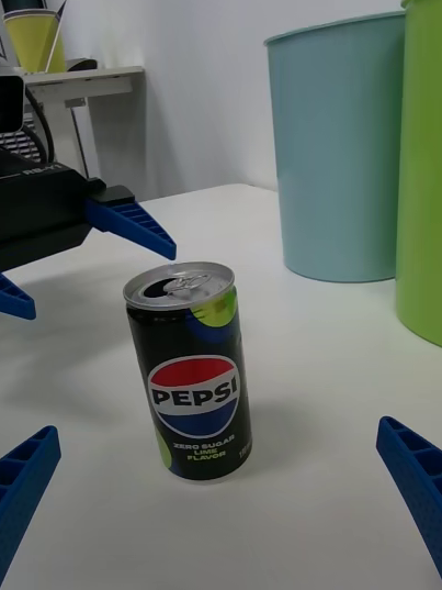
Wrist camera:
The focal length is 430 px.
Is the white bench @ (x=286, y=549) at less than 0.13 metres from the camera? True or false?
False.

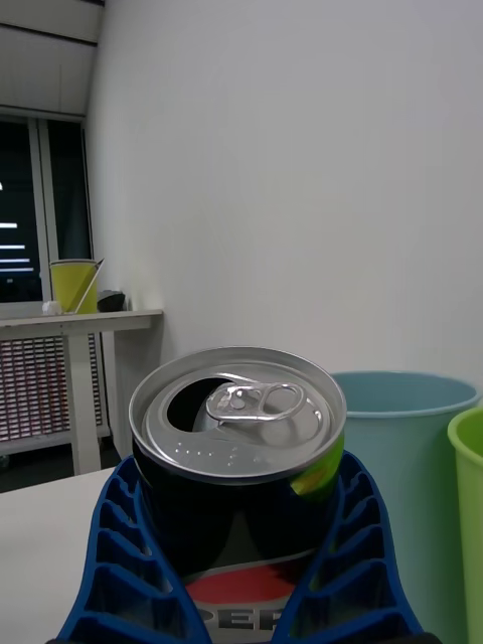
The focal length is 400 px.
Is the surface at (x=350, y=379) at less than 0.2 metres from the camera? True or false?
False.

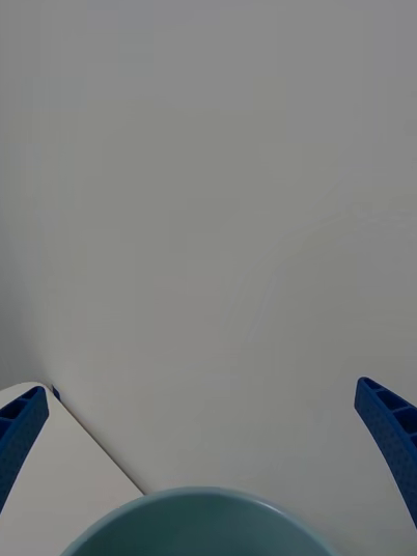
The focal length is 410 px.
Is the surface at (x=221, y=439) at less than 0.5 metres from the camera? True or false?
True.

